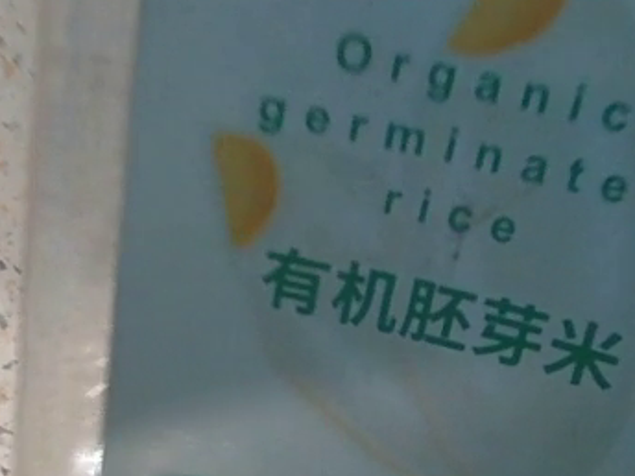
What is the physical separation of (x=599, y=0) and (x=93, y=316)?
9.9cm

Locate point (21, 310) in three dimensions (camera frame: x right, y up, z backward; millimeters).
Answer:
(-54, -14, -139)

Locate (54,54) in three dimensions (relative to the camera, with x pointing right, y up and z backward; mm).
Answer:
(-43, 30, -123)

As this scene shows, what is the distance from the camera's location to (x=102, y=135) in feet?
0.41

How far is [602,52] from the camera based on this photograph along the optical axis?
3.03 inches

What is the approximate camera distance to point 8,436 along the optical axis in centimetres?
14.7

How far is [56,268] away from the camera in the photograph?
13.4 centimetres

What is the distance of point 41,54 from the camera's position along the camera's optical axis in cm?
12.4

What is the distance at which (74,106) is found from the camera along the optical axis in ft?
0.41

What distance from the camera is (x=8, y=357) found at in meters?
0.14

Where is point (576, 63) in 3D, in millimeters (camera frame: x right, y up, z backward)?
(29, 19, -78)

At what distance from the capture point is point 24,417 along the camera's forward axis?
0.14 m

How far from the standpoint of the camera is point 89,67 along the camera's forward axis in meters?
0.12
